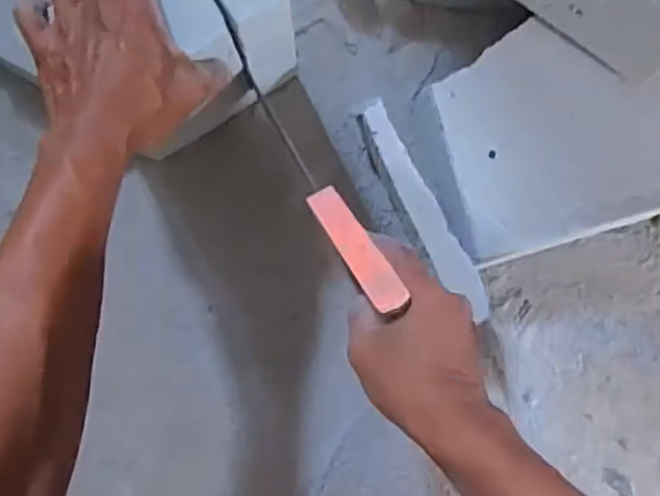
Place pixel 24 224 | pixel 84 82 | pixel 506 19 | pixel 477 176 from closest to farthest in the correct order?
1. pixel 24 224
2. pixel 84 82
3. pixel 477 176
4. pixel 506 19

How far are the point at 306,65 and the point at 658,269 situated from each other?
0.371m

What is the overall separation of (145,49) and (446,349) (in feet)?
0.815

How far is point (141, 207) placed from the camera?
59.0 cm

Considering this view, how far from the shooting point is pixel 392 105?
0.612 meters

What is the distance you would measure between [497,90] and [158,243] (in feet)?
1.056

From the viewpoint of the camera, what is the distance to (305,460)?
60.4cm

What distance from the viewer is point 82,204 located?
0.329m

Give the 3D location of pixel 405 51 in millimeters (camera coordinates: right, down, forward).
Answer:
(68, -182, 610)

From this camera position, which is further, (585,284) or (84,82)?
(585,284)

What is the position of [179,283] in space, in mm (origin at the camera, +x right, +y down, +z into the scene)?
(-138, 32, 604)

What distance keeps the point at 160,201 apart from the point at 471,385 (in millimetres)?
335

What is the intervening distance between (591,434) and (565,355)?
75 millimetres

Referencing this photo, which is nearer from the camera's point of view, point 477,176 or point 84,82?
point 84,82

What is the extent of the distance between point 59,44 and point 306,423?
0.380 meters

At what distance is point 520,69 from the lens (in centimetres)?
53.9

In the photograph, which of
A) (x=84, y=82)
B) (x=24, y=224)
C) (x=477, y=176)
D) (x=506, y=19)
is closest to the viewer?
(x=24, y=224)

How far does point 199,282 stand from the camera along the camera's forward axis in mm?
604

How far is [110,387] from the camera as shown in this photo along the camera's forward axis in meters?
0.606

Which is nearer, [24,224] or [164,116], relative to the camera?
[24,224]

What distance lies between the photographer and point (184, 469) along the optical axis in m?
0.611

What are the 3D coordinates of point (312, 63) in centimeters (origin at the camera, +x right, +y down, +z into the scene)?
(-1.7, -17.1, 60.9)

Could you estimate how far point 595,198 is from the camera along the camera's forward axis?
548 mm
